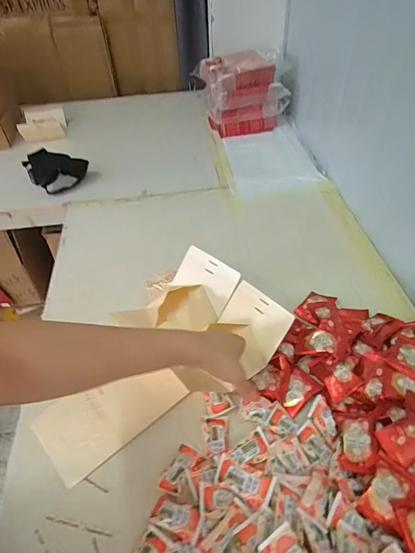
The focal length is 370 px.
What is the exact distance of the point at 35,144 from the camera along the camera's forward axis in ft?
3.803

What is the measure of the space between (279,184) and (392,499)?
75.5 cm

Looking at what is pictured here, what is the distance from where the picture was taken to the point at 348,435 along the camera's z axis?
48.6 cm

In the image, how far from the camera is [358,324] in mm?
640

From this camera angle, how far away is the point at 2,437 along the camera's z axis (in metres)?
1.253

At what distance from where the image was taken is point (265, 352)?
1.897 ft

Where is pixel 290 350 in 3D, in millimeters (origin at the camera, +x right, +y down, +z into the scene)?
(139, 123, 611)

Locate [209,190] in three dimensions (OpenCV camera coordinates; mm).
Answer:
(6, -230, 984)

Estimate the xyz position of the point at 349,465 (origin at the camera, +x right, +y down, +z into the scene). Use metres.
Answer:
(0.185, 0.245, 0.476)

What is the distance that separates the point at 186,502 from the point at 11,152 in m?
1.127

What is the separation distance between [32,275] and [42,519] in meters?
0.876

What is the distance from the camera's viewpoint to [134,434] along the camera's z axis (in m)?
0.540

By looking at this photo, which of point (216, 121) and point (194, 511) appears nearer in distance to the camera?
point (194, 511)

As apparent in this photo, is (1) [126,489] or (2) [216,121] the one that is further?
(2) [216,121]

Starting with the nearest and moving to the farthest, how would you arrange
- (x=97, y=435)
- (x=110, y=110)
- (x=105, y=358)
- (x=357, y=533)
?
(x=105, y=358)
(x=357, y=533)
(x=97, y=435)
(x=110, y=110)

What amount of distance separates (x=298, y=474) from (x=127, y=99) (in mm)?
1403

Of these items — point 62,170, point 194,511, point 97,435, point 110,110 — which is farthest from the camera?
point 110,110

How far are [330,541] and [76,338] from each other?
36.0cm

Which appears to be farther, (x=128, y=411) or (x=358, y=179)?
(x=358, y=179)

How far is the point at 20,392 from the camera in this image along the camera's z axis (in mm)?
308

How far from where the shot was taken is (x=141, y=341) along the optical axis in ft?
1.287

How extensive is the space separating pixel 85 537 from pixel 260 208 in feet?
2.502

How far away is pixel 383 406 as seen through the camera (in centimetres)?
51.8
